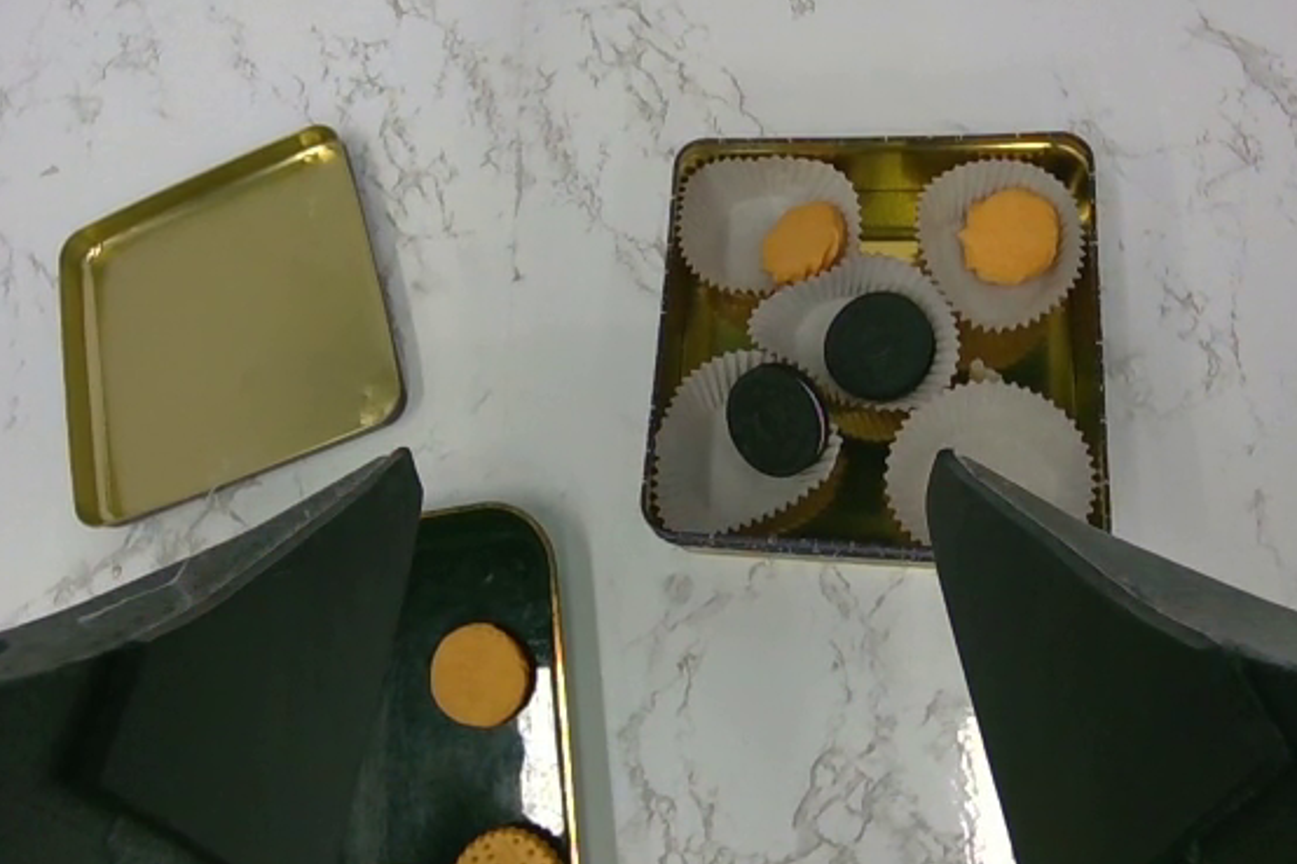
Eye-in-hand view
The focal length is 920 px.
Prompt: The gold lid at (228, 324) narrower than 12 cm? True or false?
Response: False.

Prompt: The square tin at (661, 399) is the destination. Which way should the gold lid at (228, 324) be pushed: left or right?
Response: Right.

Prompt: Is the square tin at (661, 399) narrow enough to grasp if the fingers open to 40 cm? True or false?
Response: True.

